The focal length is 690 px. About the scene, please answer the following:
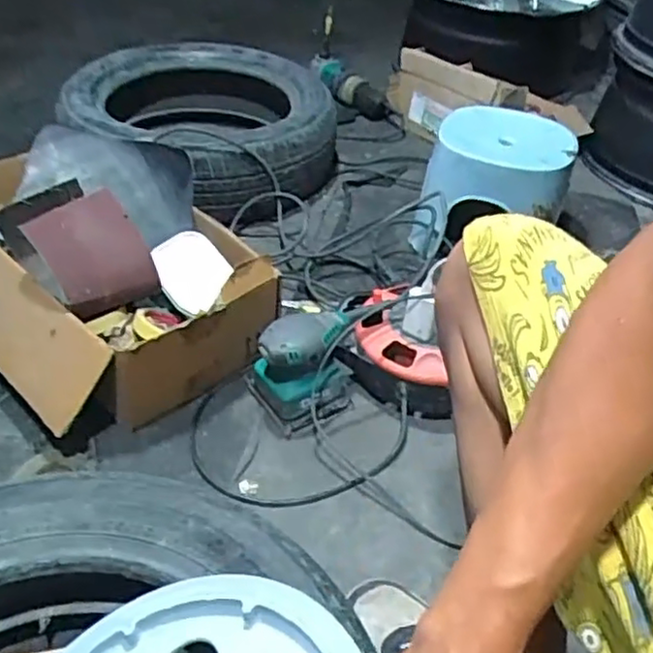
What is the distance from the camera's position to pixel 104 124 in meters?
1.170

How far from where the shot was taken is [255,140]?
3.834ft

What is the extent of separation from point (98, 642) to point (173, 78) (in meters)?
1.234

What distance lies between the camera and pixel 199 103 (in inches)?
59.65

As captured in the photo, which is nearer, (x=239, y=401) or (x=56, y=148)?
(x=239, y=401)

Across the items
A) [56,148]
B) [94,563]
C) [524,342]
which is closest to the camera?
[524,342]

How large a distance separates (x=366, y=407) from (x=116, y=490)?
389mm

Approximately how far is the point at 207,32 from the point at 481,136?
1.226 metres

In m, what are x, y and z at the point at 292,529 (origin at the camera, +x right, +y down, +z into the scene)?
(-0.039, 0.231, 0.783)

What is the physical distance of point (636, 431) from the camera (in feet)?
1.146

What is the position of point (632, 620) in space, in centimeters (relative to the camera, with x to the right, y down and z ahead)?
(16.7, 16.1, 37.6)

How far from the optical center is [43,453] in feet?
2.712

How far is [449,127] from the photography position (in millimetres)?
1167

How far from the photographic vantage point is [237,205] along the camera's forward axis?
3.986 feet

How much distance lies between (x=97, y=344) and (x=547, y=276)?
1.712ft

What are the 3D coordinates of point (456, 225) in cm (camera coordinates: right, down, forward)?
(21.8, -17.0, 115.3)

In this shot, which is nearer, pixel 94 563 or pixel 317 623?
pixel 317 623

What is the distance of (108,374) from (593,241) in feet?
3.068

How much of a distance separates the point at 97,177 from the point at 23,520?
0.603 m

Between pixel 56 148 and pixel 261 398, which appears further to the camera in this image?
pixel 56 148

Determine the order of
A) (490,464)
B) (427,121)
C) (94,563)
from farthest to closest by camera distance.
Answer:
(427,121) → (94,563) → (490,464)

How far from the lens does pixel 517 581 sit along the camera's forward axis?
0.344 m

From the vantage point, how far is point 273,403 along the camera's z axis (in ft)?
2.928
